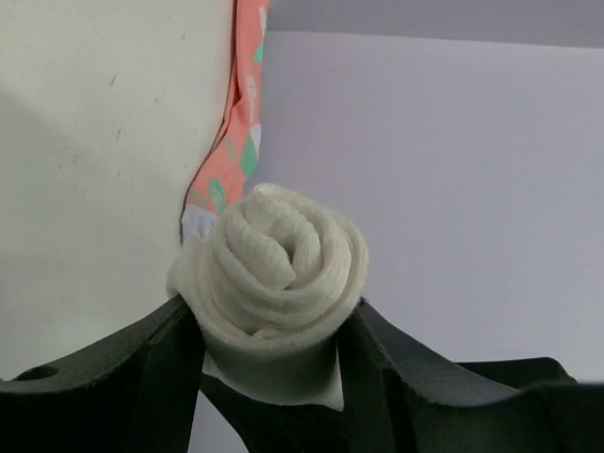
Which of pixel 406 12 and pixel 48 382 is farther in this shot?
pixel 406 12

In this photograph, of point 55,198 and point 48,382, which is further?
point 55,198

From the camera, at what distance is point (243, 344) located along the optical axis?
11.6 centimetres

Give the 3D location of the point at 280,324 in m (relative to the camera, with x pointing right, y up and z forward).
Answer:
(-0.006, -0.026, 0.116)

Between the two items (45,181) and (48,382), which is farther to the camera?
(45,181)

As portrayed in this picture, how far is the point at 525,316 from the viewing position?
1.786 ft

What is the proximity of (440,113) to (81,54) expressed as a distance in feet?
1.58

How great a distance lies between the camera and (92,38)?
0.919 feet

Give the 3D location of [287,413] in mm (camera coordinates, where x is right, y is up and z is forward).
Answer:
(-5, -63, 148)

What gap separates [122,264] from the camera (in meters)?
0.35

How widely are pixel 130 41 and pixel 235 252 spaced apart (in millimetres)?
267

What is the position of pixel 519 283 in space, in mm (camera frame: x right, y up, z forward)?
(269, -70, 555)

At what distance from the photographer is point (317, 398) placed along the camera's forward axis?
0.14 metres

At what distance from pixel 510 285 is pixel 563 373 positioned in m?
0.44

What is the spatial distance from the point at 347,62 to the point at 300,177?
18.9cm

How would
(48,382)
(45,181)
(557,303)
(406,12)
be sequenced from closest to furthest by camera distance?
(48,382)
(45,181)
(557,303)
(406,12)

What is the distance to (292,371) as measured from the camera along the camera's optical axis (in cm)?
12.6

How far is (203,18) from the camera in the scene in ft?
1.44

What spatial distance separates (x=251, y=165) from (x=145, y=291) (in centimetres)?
24.3

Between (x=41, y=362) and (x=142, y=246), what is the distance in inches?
5.06

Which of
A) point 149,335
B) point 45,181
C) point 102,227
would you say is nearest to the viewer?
point 149,335

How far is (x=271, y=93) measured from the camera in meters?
0.66

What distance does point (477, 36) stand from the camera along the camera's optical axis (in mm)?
633
